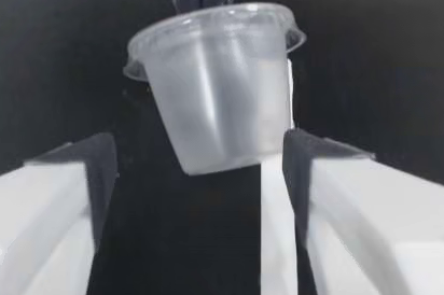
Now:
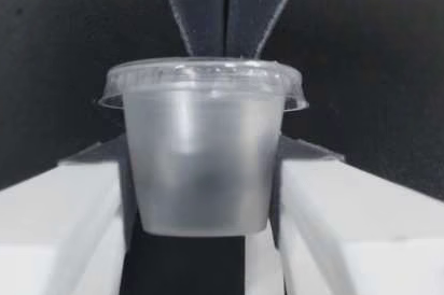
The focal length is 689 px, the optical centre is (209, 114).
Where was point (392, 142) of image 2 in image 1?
[389, 123]
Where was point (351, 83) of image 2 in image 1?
[352, 71]
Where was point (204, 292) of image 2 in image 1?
[219, 254]
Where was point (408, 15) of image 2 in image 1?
[403, 12]
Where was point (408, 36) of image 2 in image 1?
[403, 30]
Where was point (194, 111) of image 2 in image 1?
[215, 70]
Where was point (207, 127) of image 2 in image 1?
[226, 84]
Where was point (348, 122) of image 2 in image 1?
[349, 105]
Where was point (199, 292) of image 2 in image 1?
[215, 254]
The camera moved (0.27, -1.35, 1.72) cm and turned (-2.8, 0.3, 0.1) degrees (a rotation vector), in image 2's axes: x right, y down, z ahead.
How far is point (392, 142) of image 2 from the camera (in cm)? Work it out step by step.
Same point in image 1: (389, 123)
Lens distortion: small
With the camera's turn undone = (389, 123) rotated by (2.8, -0.3, -0.1) degrees = (385, 89)
Parallax in y = 89 - 142 = -53 px
Pixels from centre = 89 - 114 = -25 px
Depth = (focal length × move down - pixels from centre × move ahead) / parallax = (689 × (-1.35) - (-25) × 1.72) / (-53) = (-930.15 - (-43)) / (-53) = -887.15 / (-53) = 16.7 cm
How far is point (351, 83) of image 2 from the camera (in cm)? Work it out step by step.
Same point in image 1: (352, 71)
Lens distortion: small
With the camera's turn undone = (352, 71) rotated by (2.8, -0.3, -0.1) degrees = (349, 37)
Parallax in y = 37 - 83 = -46 px
Pixels from centre = 37 - 114 = -77 px
Depth = (focal length × move down - pixels from centre × move ahead) / parallax = (689 × (-1.35) - (-77) × 1.72) / (-46) = (-930.15 - (-132.44)) / (-46) = -797.71 / (-46) = 17.3 cm
